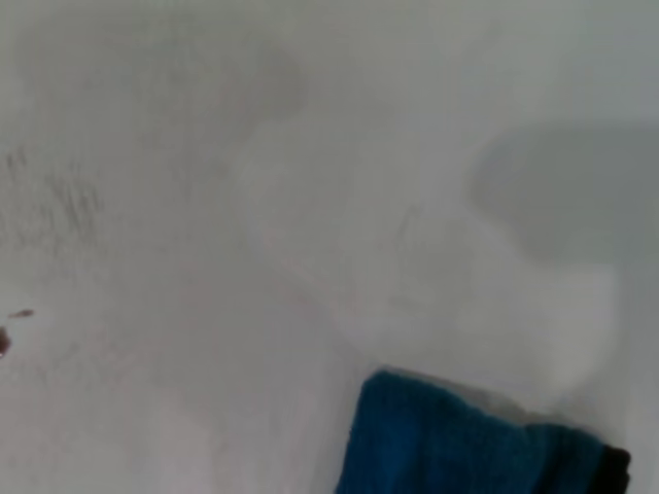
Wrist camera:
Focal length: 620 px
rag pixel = (x=464, y=449)
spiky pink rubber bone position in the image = not in this picture
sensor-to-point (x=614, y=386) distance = 22 cm
